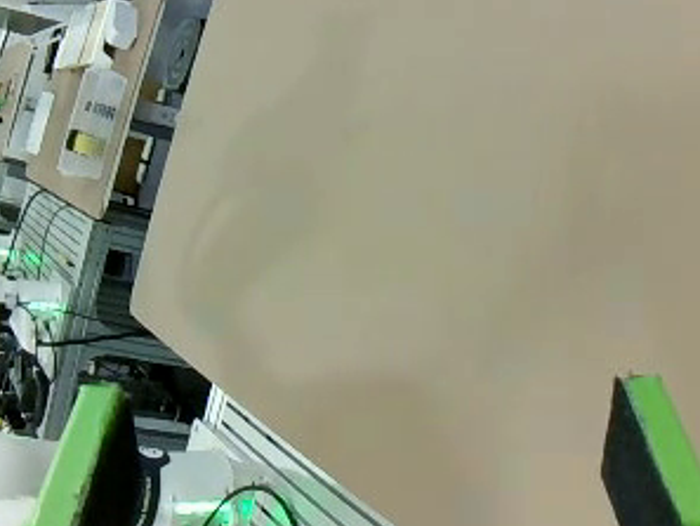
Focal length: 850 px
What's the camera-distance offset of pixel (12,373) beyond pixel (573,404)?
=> ~1803 mm
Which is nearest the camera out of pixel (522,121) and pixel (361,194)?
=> pixel (522,121)
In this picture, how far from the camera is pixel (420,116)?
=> ~745 mm
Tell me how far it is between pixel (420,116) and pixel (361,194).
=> ~99 mm
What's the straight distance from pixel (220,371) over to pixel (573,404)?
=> ~522 mm
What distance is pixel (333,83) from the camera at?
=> ~890 mm
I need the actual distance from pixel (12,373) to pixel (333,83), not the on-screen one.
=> ~1817 mm
